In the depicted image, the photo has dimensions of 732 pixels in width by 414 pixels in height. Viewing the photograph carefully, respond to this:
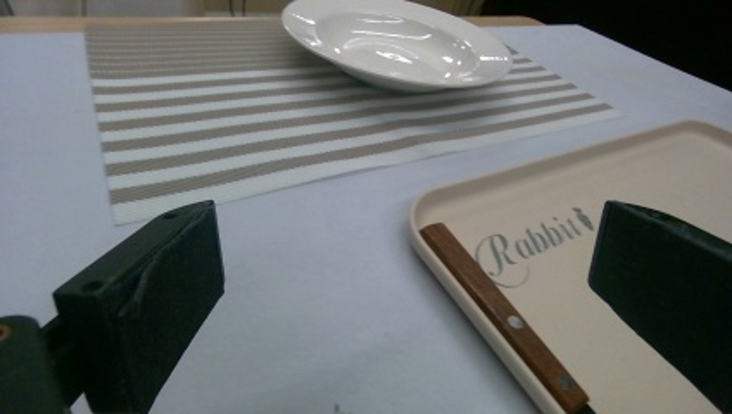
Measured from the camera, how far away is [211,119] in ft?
0.82

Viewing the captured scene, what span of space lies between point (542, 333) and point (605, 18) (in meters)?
1.26

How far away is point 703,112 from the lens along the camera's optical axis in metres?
0.43

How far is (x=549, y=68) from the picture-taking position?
0.45m

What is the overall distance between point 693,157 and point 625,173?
0.10 metres

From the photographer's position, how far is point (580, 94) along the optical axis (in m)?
0.41

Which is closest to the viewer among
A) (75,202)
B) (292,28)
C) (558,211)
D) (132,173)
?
(75,202)

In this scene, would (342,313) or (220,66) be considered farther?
(220,66)

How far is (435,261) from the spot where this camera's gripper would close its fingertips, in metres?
0.07

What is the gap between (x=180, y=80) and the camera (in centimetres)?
28.3

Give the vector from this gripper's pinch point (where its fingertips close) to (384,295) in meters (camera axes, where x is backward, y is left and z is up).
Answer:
(-0.063, 0.002, -0.039)

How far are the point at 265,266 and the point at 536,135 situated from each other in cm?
25.6

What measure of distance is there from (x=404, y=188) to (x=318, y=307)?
0.329ft

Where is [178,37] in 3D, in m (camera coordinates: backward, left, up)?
(-0.340, 0.171, 0.156)

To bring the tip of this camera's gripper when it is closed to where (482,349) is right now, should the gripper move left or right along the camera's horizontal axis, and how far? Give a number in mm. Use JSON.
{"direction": "right", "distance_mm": 41}

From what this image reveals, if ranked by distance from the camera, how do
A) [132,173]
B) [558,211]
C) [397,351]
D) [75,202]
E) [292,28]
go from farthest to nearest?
[292,28]
[558,211]
[132,173]
[75,202]
[397,351]

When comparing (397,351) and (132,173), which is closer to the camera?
(397,351)

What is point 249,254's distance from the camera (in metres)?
0.18

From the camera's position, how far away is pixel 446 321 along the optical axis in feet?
0.56

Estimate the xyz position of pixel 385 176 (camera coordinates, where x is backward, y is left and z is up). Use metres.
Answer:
(-0.240, -0.013, 0.020)

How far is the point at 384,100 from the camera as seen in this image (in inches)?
12.37

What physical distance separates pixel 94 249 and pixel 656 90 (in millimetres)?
585

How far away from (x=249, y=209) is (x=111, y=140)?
99 mm

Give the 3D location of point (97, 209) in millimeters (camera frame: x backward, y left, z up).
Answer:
(-182, 132, -1)

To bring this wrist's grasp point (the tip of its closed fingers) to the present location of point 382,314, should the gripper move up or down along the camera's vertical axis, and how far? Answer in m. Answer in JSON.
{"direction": "down", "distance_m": 0.046}

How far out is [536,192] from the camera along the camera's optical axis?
0.25 meters

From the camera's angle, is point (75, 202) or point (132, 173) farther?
point (132, 173)
